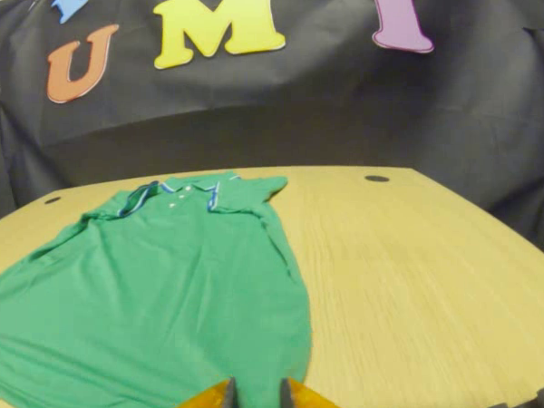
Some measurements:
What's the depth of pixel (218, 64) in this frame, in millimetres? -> approximately 658 mm
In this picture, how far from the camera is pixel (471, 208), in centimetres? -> approximately 44.0 cm
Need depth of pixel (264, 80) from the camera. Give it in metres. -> approximately 0.654 m
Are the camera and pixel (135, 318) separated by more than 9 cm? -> yes
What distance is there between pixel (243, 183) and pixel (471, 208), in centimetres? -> approximately 44.0 cm
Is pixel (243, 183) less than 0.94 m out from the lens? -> yes
